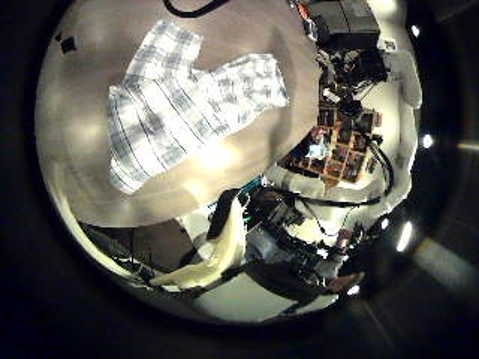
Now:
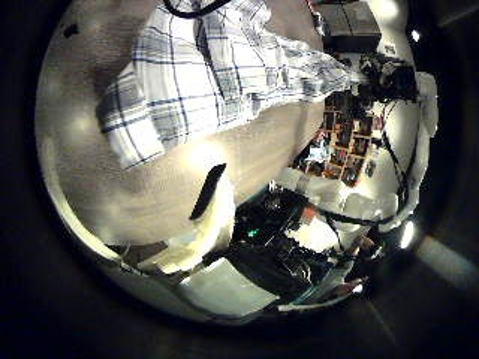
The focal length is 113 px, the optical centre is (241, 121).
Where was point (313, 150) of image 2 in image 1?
[313, 147]
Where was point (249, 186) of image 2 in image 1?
[237, 179]
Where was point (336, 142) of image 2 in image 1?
[337, 139]
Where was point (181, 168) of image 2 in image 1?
[194, 168]
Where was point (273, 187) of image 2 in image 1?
[265, 182]
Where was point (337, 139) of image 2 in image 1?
[338, 136]
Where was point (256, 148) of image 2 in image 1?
[240, 155]
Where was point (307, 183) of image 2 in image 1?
[290, 180]
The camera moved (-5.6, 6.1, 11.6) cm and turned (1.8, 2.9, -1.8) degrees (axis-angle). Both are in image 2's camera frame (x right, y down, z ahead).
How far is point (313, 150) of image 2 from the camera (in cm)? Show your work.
In image 1: (313, 147)
Lens distortion: too large to triangulate
Depth by eye ~ 139.4 cm
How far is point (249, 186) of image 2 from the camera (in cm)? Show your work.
In image 1: (237, 179)
Lens distortion: too large to triangulate
Depth by eye ~ 23.1 cm
